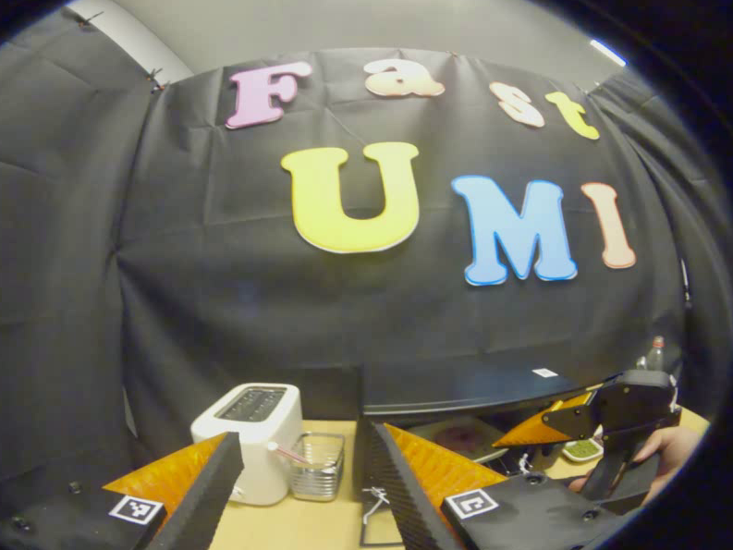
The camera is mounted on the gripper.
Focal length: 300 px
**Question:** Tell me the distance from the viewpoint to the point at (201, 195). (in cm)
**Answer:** ~71.2 cm

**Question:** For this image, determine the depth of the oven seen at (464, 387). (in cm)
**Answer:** ~38.0 cm

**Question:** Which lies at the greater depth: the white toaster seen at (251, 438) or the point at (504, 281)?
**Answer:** the point at (504, 281)

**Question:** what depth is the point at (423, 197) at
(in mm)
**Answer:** ~720 mm

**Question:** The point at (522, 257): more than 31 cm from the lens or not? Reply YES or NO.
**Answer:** YES

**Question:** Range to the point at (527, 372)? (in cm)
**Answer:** ~41.2 cm

